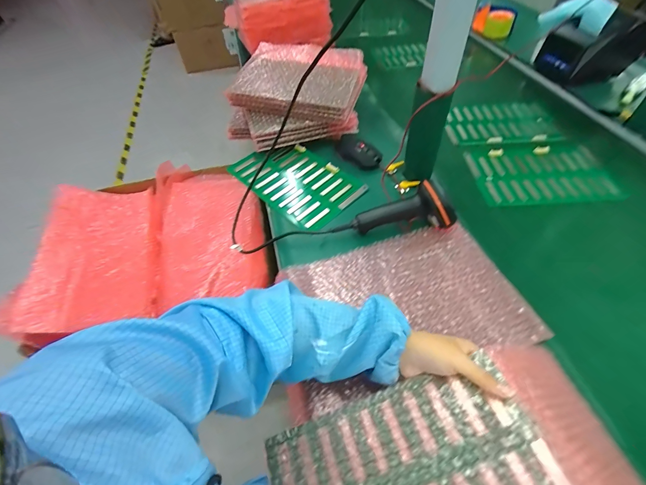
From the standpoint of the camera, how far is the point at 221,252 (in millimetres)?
806

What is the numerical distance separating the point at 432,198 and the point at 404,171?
152mm

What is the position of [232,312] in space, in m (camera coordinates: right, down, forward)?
(-0.099, 0.077, 0.350)

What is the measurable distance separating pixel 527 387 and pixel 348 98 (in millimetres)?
629

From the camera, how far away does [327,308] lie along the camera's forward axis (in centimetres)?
38.8

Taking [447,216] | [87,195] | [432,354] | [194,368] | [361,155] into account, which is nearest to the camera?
[194,368]

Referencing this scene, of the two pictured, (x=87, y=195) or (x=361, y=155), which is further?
(x=87, y=195)

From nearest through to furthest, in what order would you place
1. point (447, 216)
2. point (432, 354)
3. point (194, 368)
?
point (194, 368) → point (432, 354) → point (447, 216)

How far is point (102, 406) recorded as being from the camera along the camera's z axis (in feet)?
0.673

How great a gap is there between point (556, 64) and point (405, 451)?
113.1 cm

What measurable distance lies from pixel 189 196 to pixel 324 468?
0.810 meters

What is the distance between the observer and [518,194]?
64.7 cm

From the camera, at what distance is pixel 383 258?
0.549 m

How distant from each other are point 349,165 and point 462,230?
28.2cm

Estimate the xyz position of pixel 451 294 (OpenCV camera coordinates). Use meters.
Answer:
(0.202, 0.081, 0.501)

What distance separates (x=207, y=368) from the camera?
0.295m

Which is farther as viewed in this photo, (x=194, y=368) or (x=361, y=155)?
(x=361, y=155)

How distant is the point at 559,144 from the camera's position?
2.498 feet

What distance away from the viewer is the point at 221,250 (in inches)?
31.85

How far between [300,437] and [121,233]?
736mm

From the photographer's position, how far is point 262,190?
66.2 cm

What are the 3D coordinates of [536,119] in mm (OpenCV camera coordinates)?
(561, -324, 837)

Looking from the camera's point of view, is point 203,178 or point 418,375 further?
point 203,178
